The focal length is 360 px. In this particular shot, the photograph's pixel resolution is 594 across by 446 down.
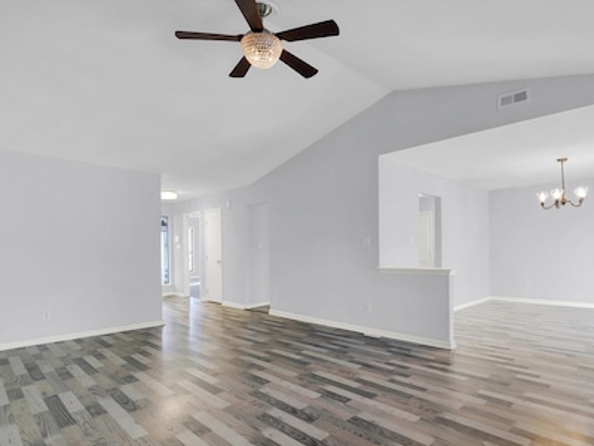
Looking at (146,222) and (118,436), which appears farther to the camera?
(146,222)

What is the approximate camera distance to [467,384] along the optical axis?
2993mm

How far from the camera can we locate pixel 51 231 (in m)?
5.17

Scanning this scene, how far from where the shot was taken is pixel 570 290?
6.58 meters

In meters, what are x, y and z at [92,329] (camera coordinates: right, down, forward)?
(-2.92, 1.57, 5.37)

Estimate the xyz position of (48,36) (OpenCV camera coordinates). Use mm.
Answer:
(-2036, -1527, 3265)

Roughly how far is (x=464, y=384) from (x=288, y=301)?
367 cm

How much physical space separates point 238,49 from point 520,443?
3.98m

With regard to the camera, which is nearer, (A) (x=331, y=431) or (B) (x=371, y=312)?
(A) (x=331, y=431)

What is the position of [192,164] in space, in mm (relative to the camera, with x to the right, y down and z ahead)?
(-1656, -922, 6044)

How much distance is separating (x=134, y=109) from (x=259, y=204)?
327cm

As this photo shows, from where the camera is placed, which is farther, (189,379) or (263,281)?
(263,281)

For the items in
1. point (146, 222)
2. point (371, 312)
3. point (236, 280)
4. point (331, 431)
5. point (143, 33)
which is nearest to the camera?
point (331, 431)

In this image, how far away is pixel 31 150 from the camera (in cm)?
501

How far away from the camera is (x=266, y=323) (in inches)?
231

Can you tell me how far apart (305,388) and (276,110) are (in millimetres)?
3465

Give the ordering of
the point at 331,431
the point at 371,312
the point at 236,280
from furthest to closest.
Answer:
1. the point at 236,280
2. the point at 371,312
3. the point at 331,431

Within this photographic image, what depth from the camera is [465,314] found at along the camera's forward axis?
6.16 meters

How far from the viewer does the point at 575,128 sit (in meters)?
3.75

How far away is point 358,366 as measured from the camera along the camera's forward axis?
11.8 ft

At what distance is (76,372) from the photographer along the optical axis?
12.2 ft

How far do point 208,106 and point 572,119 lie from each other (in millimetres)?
4028

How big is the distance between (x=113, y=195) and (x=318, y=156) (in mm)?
3214
